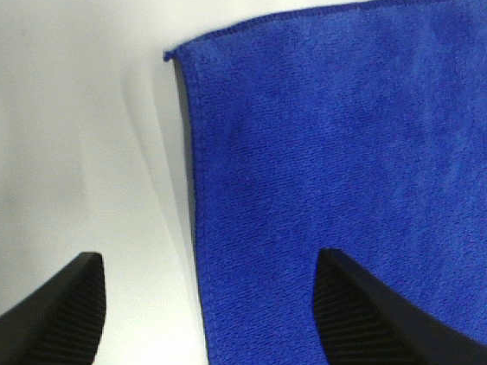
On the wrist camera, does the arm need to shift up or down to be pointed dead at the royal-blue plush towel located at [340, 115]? up
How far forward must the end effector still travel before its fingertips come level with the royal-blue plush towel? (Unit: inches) 3.6
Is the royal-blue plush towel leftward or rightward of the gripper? right
